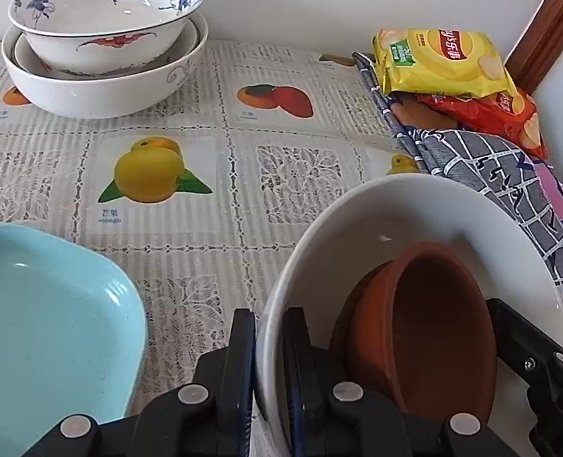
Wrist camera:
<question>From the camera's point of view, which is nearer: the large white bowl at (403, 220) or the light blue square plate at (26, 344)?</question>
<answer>large white bowl</answer>
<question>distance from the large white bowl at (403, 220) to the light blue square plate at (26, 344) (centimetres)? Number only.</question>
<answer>21.8</answer>
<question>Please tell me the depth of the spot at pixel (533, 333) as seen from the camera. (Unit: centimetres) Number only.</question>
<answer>11.8</answer>
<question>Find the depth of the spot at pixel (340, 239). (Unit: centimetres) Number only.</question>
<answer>11.6</answer>
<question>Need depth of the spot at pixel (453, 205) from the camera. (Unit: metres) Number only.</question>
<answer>0.131</answer>
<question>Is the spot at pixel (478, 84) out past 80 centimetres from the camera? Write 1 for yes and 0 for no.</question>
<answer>0</answer>
